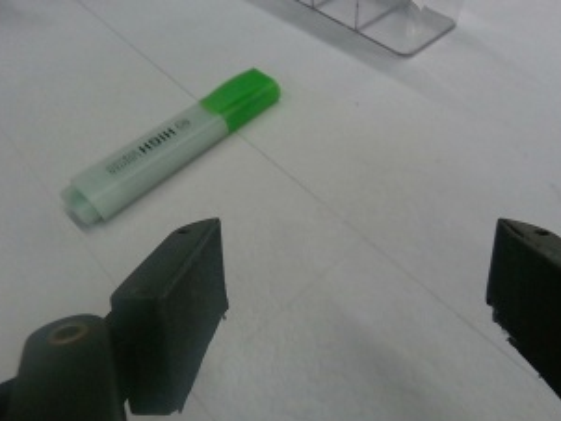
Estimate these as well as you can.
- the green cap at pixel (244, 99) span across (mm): 24
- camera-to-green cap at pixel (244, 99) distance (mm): 214
